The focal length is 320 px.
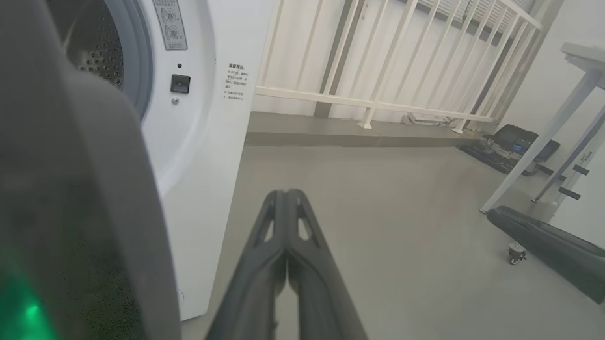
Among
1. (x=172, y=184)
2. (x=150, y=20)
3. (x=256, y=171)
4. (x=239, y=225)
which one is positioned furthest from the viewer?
(x=256, y=171)

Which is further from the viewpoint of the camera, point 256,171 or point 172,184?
point 256,171

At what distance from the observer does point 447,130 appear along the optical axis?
2.003m

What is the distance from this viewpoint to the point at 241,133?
435 mm

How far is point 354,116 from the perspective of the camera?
172.7 centimetres

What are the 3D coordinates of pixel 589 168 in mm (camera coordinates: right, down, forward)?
(882, -3, 997)

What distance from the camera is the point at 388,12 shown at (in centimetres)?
133.9

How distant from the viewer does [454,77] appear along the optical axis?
1.780 metres

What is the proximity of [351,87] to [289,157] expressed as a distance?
47.0 cm

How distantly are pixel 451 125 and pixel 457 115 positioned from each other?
9.2 centimetres

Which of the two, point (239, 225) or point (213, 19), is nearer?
point (213, 19)

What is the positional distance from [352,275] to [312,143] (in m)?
0.768

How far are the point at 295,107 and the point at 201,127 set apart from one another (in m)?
1.223

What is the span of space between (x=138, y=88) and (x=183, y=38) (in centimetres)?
7.4

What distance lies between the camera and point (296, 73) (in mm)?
1420

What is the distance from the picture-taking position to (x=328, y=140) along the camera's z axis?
1535mm

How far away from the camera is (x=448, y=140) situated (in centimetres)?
195.4

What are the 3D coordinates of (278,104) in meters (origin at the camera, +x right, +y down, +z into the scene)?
(-0.123, -0.318, 1.545)

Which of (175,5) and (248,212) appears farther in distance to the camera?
(248,212)

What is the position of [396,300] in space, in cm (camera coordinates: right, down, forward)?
(22.5, 31.4, 81.9)

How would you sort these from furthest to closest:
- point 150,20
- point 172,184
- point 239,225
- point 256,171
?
point 256,171
point 239,225
point 172,184
point 150,20

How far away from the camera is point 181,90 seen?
1.226 feet

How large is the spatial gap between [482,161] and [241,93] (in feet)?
6.361
